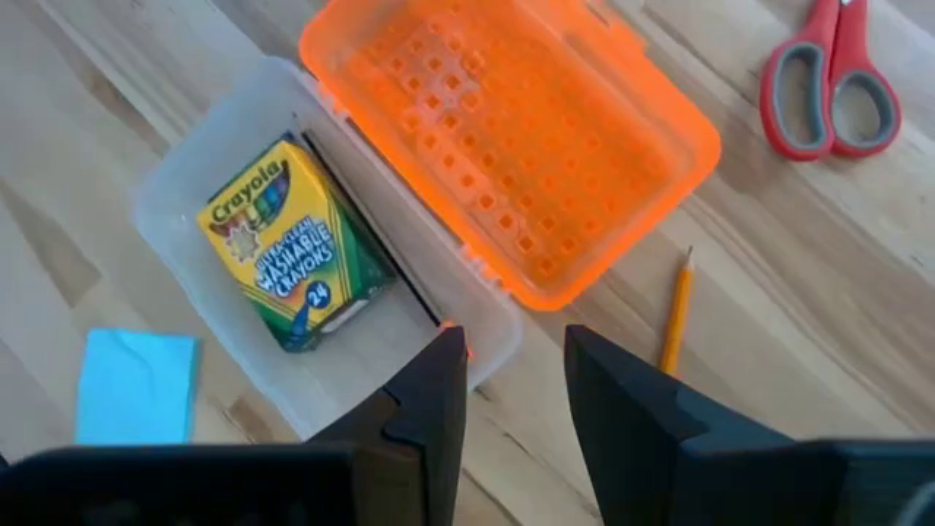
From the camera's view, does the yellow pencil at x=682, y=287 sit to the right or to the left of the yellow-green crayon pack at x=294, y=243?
right
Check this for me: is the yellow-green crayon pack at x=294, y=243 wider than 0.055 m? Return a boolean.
True
